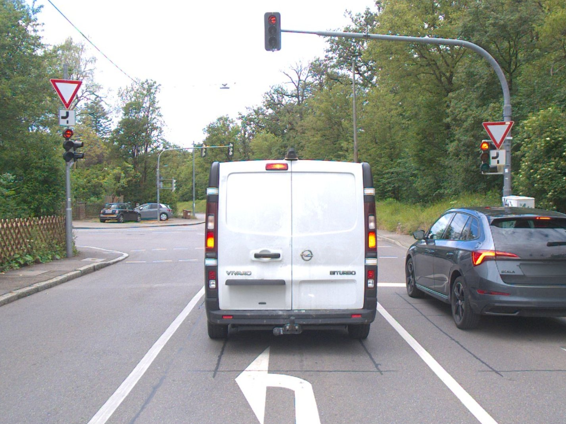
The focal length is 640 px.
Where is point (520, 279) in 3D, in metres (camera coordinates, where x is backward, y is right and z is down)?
(-7.22, 2.69, 0.73)

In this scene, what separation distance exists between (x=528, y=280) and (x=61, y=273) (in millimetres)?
9821

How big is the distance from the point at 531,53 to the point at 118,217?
3109 cm

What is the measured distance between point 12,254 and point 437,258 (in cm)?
932

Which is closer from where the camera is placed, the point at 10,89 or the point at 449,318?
the point at 449,318

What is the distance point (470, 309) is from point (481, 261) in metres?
0.62

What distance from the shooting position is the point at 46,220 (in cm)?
1599

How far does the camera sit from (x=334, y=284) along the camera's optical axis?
6.56 m

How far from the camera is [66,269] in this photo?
46.6ft

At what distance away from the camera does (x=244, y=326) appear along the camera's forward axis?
6.48m

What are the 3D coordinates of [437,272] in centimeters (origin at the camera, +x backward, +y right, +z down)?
(-900, 217, 81)

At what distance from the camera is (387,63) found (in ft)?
112

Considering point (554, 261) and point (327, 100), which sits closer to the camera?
point (554, 261)

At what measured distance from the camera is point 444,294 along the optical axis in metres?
8.99

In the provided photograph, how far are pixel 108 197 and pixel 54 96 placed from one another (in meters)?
35.7

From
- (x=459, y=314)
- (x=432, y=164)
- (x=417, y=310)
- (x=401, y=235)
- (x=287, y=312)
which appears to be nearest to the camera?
(x=287, y=312)

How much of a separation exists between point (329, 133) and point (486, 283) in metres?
62.3

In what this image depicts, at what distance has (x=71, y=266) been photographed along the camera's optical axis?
14.8 meters

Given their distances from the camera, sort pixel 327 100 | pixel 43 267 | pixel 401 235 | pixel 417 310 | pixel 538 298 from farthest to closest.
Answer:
pixel 327 100 → pixel 401 235 → pixel 43 267 → pixel 417 310 → pixel 538 298

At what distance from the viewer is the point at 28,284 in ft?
38.0

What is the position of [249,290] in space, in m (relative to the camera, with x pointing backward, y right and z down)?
(-6.55, -0.34, 0.76)

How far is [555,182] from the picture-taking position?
67.5 ft

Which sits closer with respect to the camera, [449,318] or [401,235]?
[449,318]
